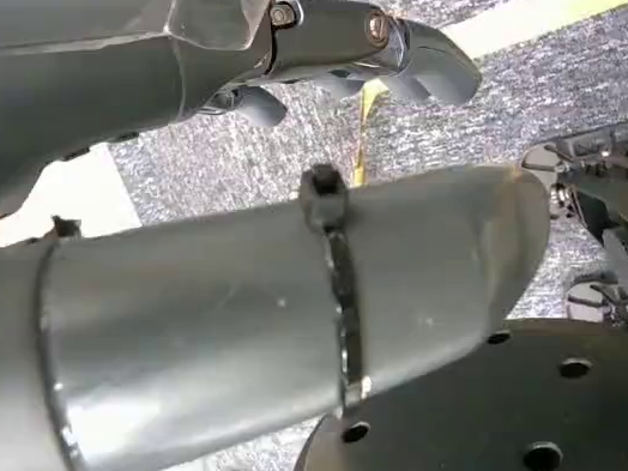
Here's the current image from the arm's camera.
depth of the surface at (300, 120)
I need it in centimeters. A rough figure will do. 80 centimeters
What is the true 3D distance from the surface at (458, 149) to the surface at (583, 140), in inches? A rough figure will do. 6 inches
